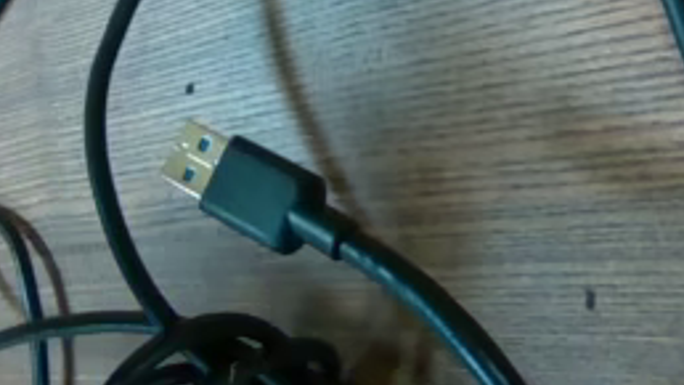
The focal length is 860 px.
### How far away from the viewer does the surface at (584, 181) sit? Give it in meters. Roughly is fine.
0.19 meters

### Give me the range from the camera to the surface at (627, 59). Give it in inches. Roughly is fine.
7 inches

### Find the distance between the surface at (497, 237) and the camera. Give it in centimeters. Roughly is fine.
21 centimeters

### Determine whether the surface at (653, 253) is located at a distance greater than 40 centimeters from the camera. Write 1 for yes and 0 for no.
0

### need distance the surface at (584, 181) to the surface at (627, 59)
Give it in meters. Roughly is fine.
0.03 meters

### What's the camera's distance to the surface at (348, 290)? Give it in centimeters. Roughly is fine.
23 centimeters

